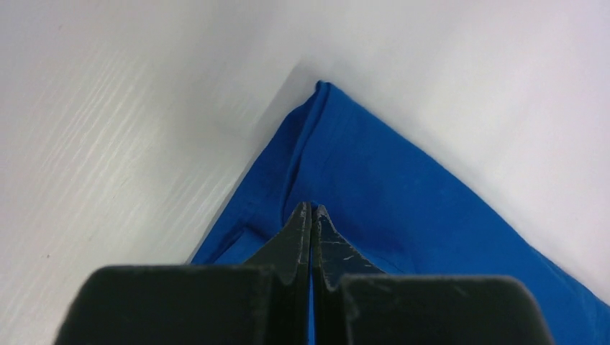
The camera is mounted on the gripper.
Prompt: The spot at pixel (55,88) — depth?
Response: Maybe 14.9 centimeters.

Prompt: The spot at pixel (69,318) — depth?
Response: Maybe 3.1 centimeters.

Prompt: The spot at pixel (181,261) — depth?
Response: Maybe 19.1 centimeters.

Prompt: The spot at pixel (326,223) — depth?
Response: Maybe 11.6 centimeters.

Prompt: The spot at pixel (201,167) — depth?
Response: Maybe 18.0 centimeters.

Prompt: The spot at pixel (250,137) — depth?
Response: Maybe 18.4 centimeters.

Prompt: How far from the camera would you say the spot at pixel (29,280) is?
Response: It's 16.7 centimeters away.

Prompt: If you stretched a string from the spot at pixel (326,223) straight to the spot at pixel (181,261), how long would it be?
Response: Straight line: 11.9 centimeters.

